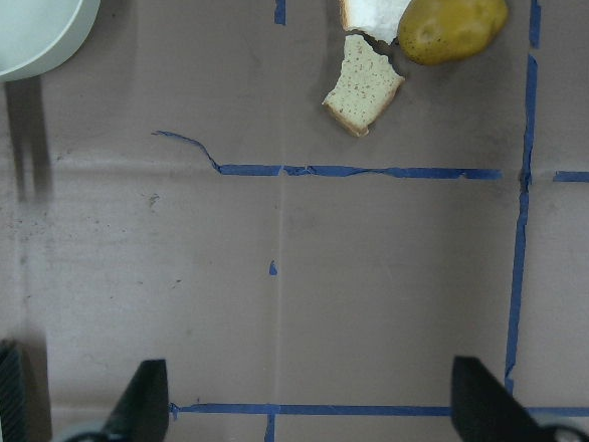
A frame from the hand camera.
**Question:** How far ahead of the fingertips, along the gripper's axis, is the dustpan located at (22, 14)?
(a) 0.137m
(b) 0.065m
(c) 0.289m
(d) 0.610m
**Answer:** c

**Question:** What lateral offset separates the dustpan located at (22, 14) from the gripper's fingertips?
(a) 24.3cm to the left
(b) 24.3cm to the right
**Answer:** a

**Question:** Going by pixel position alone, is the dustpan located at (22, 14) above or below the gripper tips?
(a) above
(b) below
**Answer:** a

